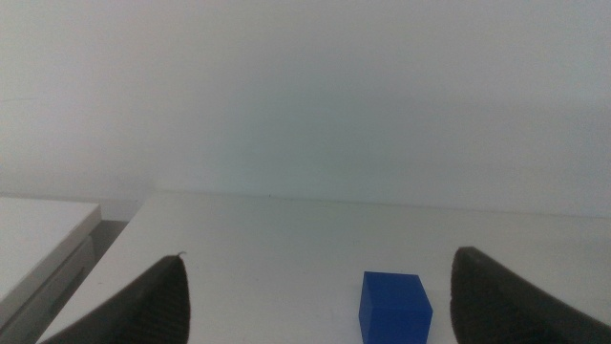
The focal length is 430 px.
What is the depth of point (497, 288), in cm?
9.3
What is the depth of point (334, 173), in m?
0.639
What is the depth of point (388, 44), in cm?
56.6
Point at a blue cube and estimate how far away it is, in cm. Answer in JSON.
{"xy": [395, 311], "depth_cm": 35.0}
